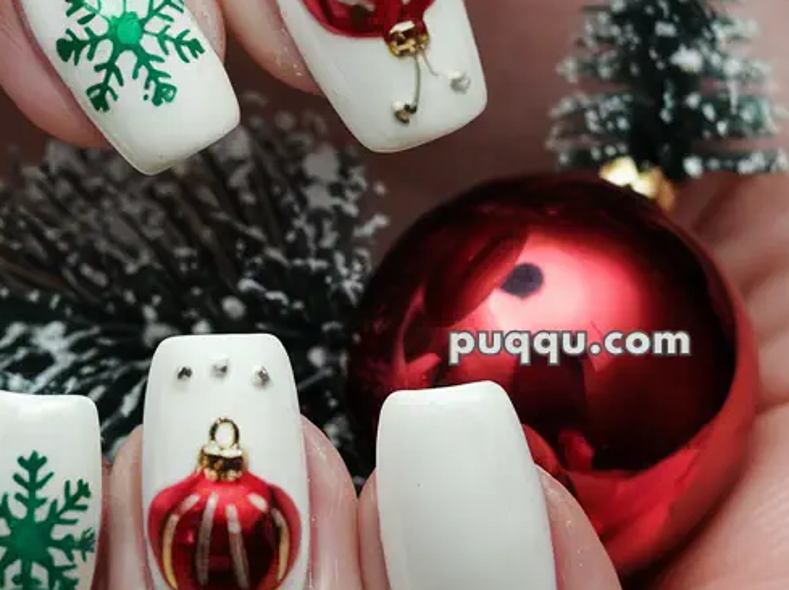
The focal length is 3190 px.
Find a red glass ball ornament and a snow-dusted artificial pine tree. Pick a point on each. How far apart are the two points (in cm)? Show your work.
Red glass ball ornament: at (581, 353), depth ≈ 23.4 cm
Snow-dusted artificial pine tree: at (76, 286), depth ≈ 24.9 cm
Difference across the image ≈ 3.8 cm
Depth difference = 24.9 − 23.4 = 1.5 cm
Straight-line distance = √(difference across the image² + depth difference²) = √(3.8² + 1.5²) = 4.1 cm
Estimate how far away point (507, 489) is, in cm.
22.3
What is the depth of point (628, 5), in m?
0.261
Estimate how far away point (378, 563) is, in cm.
23.0
